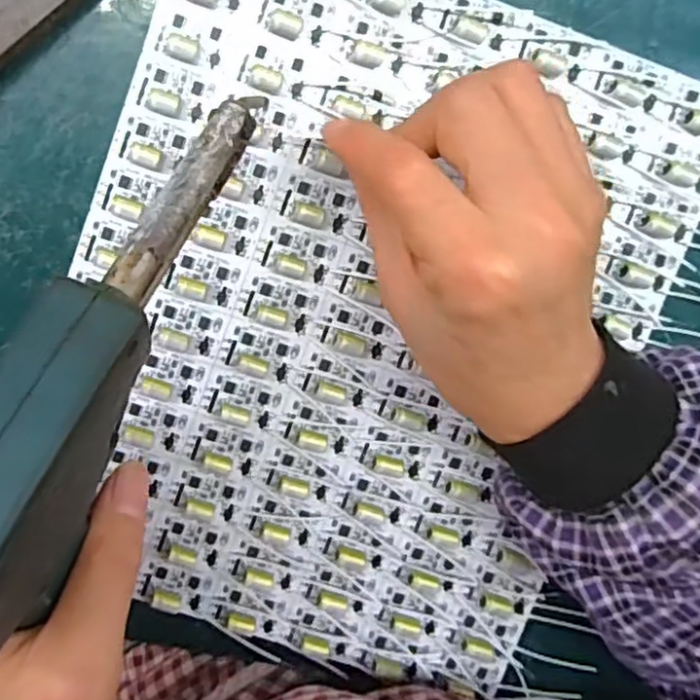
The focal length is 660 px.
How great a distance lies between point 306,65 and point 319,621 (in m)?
0.245

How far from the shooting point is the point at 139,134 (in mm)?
244

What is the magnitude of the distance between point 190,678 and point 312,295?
227mm

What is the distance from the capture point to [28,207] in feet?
0.797

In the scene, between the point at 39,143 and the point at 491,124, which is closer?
the point at 491,124

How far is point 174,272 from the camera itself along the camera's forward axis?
0.261 metres

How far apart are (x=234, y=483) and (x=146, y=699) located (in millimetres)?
155

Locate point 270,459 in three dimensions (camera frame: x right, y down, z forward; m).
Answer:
(-0.038, 0.046, 0.292)

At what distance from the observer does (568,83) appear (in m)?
0.277

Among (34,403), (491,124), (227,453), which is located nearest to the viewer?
(34,403)

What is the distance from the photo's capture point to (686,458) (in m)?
0.251

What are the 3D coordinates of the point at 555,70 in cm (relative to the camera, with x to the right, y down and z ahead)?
(7.9, -11.3, 26.9)

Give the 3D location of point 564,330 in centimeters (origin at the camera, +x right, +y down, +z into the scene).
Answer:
(6.5, -0.8, 22.6)

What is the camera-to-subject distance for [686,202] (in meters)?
0.304

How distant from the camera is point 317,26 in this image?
0.248m

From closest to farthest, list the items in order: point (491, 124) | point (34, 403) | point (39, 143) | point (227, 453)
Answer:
point (34, 403)
point (491, 124)
point (39, 143)
point (227, 453)

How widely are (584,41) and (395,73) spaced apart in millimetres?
79

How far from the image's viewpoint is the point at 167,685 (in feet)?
1.184

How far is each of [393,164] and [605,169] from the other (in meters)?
0.125

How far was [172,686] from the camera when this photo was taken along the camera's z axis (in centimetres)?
36.2

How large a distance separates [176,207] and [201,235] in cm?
7.3
